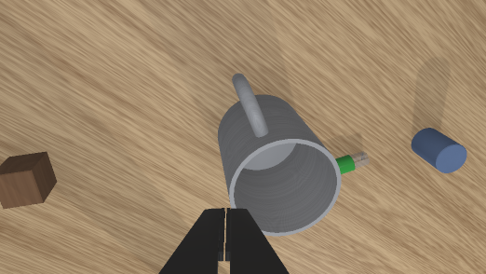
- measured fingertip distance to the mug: 15cm
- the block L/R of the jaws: Left
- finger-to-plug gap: 19cm
